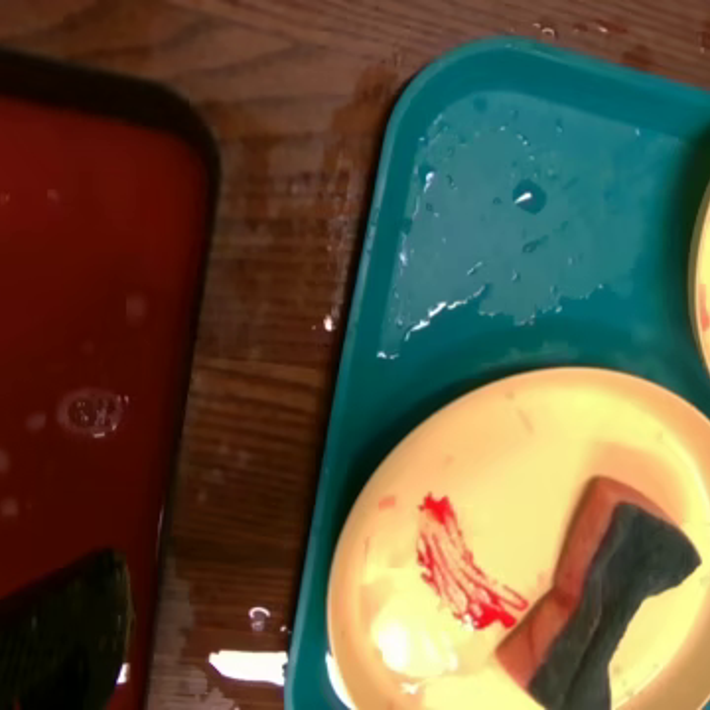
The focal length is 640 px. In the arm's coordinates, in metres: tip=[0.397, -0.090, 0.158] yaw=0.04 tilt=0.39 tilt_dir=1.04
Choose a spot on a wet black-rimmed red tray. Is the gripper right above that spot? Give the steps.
Wet black-rimmed red tray: at (14, 170)
Going straight down, the gripper lands at: (353, 392)
Offset right in the image ≈ -0.115 m
Offset up in the image ≈ 0.081 m
Image right, in the arm's axes = (cos(yaw), sin(yaw)) = (cos(0.04), sin(0.04)) = (0.999, 0.040)
Image up, in the arm's axes = (-sin(yaw), cos(yaw)) = (-0.040, 0.999)
Move = offset right × image right + offset up × image up = -0.115 × (0.999, 0.040) + 0.081 × (-0.040, 0.999) = (-0.118, 0.076) m
Target = tip + move = (0.397, -0.090) + (-0.118, 0.076) = (0.279, -0.014) m
Distance to move = √((-0.118)² + 0.076²) = 0.140 m
Lined up (within 0.02 m)? 0.140 ≥ 0.02, so no
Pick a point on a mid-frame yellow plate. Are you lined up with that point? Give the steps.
Mid-frame yellow plate: at (553, 426)
Going straight down, the gripper lands at: (353, 392)
Offset right in the image ≈ 0.082 m
Offset up in the image ≈ -0.017 m
Image right, in the arm's axes = (cos(yaw), sin(yaw)) = (cos(0.04), sin(0.04)) = (0.999, 0.040)
Image up, in the arm's axes = (-sin(yaw), cos(yaw)) = (-0.040, 0.999)
Move = offset right × image right + offset up × image up = 0.082 × (0.999, 0.040) + (-0.017) × (-0.040, 0.999) = (0.083, -0.014) m
Target = tip + move = (0.397, -0.090) + (0.083, -0.014) = (0.480, -0.104) m
Distance to move = √(0.083² + (-0.014)²) = 0.084 m
Lined up (within 0.02 m)? 0.084 ≥ 0.02, so no
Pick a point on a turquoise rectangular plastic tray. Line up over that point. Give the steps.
Turquoise rectangular plastic tray: at (553, 150)
Going straight down, the gripper lands at: (353, 392)
Offset right in the image ≈ 0.079 m
Offset up in the image ≈ 0.094 m
Image right, in the arm's axes = (cos(yaw), sin(yaw)) = (cos(0.04), sin(0.04)) = (0.999, 0.040)
Image up, in the arm's axes = (-sin(yaw), cos(yaw)) = (-0.040, 0.999)
Move = offset right × image right + offset up × image up = 0.079 × (0.999, 0.040) + 0.094 × (-0.040, 0.999) = (0.075, 0.097) m
Target = tip + move = (0.397, -0.090) + (0.075, 0.097) = (0.472, 0.007) m
Distance to move = √(0.075² + 0.097²) = 0.123 m
Lined up before moving (within 0.02 m)? 0.123 ≥ 0.02, so no
